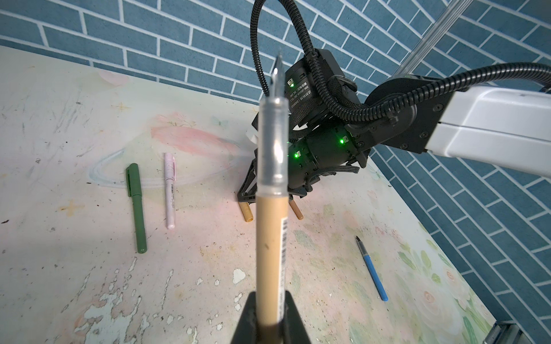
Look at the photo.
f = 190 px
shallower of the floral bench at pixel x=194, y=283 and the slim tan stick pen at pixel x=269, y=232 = the slim tan stick pen
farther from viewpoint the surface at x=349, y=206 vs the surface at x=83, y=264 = the surface at x=349, y=206
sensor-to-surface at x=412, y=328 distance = 36 cm
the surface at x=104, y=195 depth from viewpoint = 27 cm
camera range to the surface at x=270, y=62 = 53 cm
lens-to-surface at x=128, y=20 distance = 38 cm
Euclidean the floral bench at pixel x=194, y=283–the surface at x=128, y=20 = 48 cm
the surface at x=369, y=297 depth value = 36 cm
